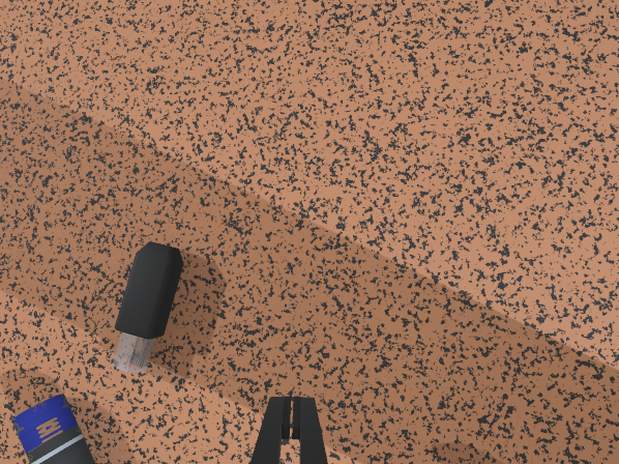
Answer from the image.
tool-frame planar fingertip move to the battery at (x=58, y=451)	Left by 9.2 centimetres, down by 3.1 centimetres.
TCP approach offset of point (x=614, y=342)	1.9 centimetres.
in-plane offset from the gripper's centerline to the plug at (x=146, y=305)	Left by 6.0 centimetres, up by 2.4 centimetres.
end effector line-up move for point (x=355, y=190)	Right by 2.7 centimetres, up by 7.1 centimetres.
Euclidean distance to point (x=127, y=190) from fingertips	12.0 centimetres.
